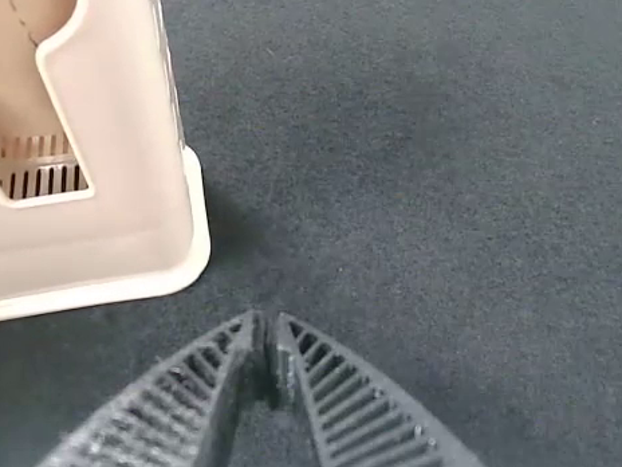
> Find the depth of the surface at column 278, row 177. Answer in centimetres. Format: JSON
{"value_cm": 23.8}
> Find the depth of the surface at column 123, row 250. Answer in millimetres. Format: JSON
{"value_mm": 195}
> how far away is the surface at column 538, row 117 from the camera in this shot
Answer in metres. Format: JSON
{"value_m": 0.258}
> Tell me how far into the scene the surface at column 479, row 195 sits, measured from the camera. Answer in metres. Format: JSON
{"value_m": 0.235}
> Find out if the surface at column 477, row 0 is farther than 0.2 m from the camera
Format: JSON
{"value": true}
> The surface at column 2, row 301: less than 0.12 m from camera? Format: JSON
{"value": false}
